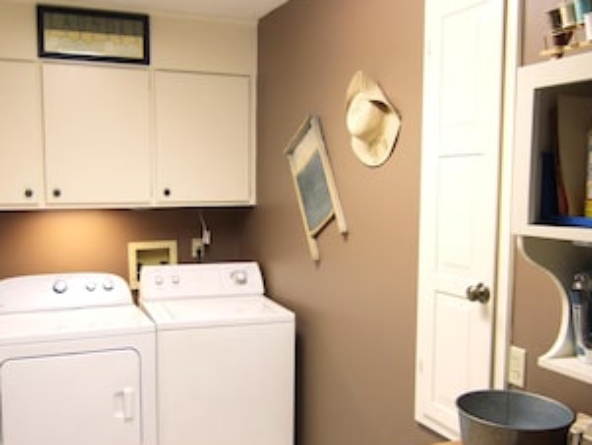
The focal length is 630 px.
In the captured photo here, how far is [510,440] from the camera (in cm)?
151

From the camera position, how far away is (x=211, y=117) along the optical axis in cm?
360

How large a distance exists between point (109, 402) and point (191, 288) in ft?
2.76

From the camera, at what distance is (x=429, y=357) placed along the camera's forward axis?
7.39 feet

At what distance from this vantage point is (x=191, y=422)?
2.99 metres

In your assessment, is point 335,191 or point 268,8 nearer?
point 335,191

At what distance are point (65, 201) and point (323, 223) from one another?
1391 millimetres

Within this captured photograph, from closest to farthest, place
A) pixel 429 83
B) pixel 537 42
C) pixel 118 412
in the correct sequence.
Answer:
pixel 537 42 < pixel 429 83 < pixel 118 412

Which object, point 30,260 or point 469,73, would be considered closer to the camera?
point 469,73

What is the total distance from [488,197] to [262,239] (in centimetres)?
187

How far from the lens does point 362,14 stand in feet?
8.71

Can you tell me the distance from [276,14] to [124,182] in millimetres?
1207

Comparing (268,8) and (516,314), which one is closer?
(516,314)

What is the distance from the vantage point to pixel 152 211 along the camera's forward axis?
12.4 ft

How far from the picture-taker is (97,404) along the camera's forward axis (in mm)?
2766

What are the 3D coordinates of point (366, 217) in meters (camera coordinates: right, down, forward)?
(0.29, -0.02, 2.66)

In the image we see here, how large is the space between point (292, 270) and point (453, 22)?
1592 millimetres

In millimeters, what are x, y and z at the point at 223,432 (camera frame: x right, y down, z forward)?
(-361, 1032, 3051)

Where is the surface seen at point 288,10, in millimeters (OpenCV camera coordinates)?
(-46, -1071, 3287)

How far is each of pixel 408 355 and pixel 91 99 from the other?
83.1 inches

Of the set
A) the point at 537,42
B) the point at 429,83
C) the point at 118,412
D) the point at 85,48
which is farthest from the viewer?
the point at 85,48

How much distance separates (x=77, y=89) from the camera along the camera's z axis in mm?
3301

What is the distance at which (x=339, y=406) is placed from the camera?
2902 mm
